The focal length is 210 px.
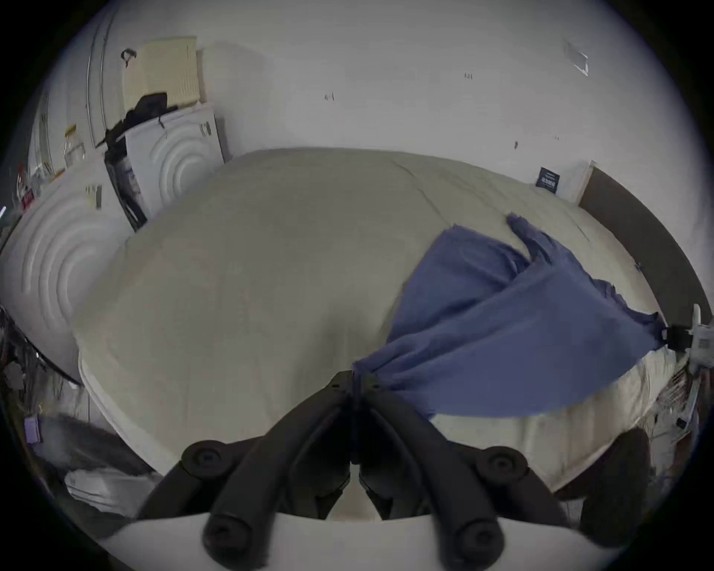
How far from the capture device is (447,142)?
82.9 centimetres

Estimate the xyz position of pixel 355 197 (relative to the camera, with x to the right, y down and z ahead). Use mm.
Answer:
(-5, -196, 438)

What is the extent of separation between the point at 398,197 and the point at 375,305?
30.9cm

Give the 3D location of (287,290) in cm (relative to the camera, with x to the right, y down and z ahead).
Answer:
(-9.0, 0.6, 26.3)

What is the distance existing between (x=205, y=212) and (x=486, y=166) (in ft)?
4.09

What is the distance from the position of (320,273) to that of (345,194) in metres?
0.25

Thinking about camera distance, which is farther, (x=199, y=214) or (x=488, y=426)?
(x=199, y=214)

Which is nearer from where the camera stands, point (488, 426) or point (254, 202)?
point (488, 426)

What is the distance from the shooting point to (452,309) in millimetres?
240

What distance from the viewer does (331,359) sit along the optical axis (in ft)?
0.68

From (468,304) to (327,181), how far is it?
459 millimetres

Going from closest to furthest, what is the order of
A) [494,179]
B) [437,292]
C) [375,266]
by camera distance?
[437,292]
[375,266]
[494,179]

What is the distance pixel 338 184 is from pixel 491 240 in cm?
37.6

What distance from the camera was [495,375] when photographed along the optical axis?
17.0 cm

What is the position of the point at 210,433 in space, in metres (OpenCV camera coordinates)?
(-0.145, 0.145, 0.141)

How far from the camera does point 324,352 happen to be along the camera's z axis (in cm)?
21.0

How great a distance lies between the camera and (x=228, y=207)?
0.42m

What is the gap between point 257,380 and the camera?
0.18m

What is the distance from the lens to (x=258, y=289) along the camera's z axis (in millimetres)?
263

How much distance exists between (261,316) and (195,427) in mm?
153

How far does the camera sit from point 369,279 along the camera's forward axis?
0.28 meters

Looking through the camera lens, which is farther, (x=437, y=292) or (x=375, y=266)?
(x=375, y=266)

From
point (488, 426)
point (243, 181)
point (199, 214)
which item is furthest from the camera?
point (243, 181)
